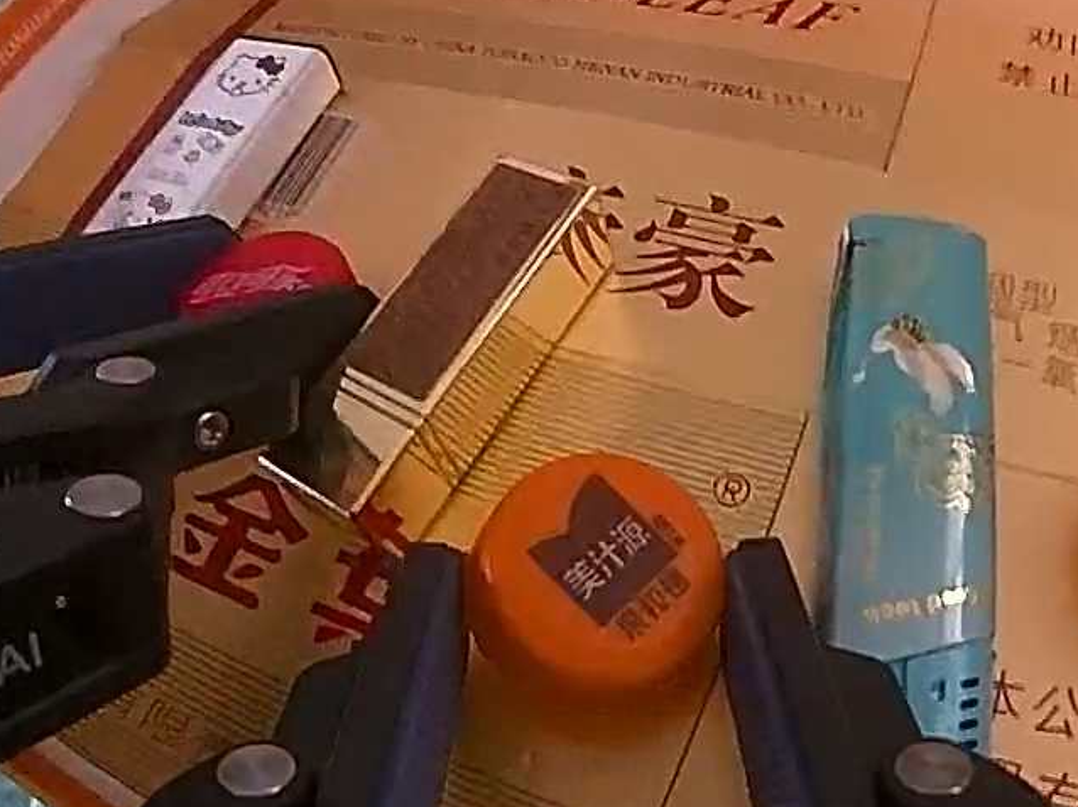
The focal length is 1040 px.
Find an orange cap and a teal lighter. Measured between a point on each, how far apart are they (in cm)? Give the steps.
Orange cap: pixel (595, 568), depth ≈ 11.6 cm
Teal lighter: pixel (906, 331), depth ≈ 13.5 cm
Difference in the image plane ≈ 4.9 cm
Depth difference = 13.5 - 11.6 = 1.9 cm
Straight-line distance = sqrt(difference in the image plane^2 + depth difference^2) = sqrt(4.9^2 + 1.9^2) = 5.3 cm
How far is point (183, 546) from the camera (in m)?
0.146
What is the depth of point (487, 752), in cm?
12.3
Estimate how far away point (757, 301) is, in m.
0.157
